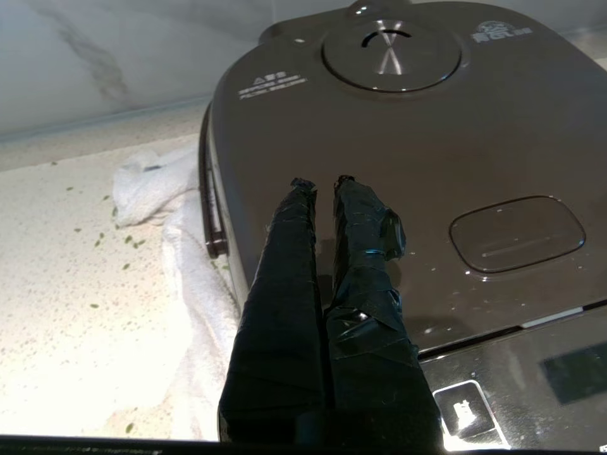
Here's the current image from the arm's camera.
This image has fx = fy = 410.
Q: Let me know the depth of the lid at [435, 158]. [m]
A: about 0.230 m
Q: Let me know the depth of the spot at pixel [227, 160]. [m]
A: about 0.241 m
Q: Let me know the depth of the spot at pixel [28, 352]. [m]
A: about 0.379 m
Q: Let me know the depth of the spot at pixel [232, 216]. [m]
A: about 0.217 m
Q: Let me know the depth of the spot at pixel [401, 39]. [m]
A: about 0.274 m
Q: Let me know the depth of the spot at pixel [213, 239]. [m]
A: about 0.295 m
